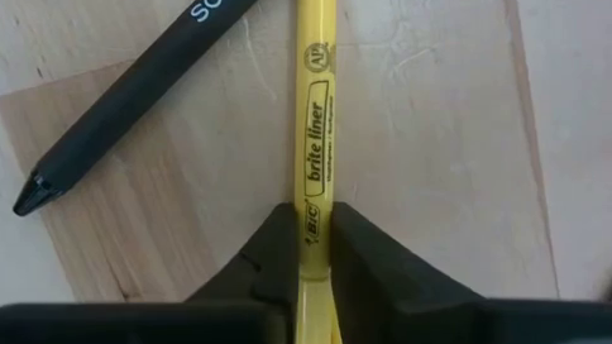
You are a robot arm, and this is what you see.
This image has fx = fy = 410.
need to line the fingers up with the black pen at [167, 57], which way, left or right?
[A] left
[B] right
A
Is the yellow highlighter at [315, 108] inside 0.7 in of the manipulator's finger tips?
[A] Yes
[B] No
B
